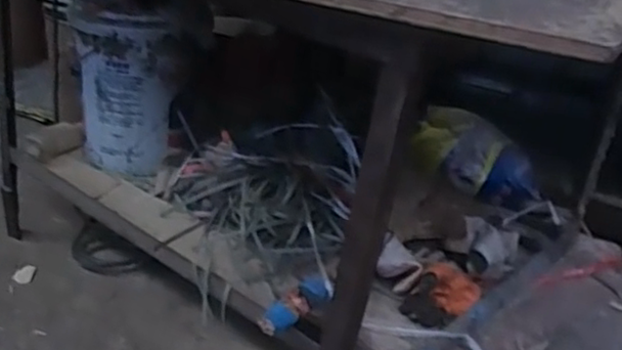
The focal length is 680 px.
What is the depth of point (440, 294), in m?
1.16
